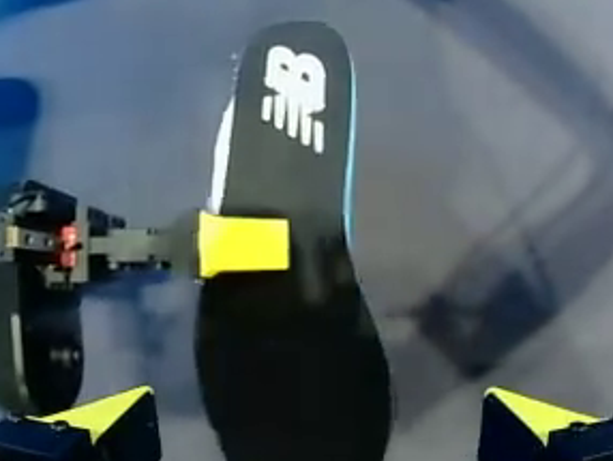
Estimate the distance between the camera and the insole near (296, 279). Report lengths in cm. Answer: 19.9
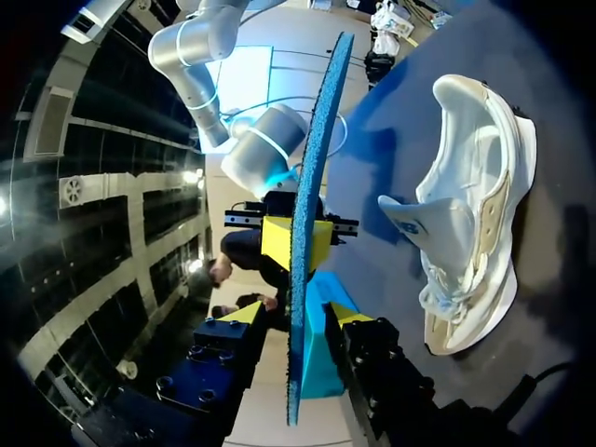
Estimate the distance between the camera and the insole near (300, 280). Report lengths in cm. Answer: 7.4
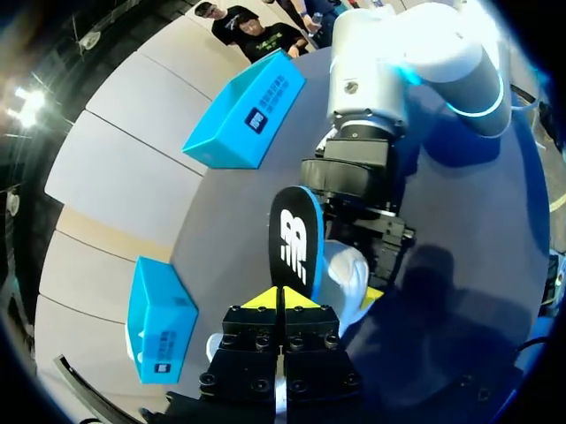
Estimate the distance between the camera and the pale shoe near (345, 273). Report lengths in cm. Answer: 14.8
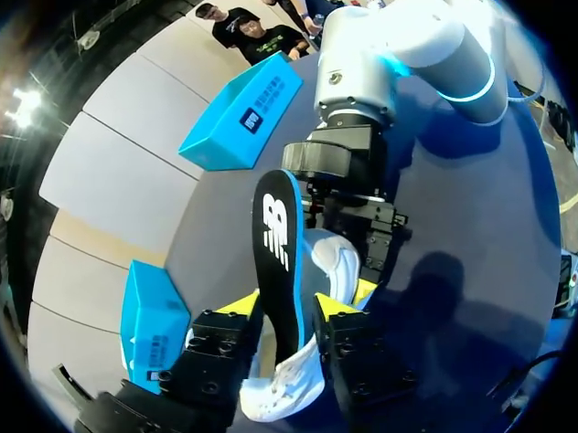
Estimate the distance between the camera and the white shoe near (337, 264). Report lengths in cm. Answer: 15.3
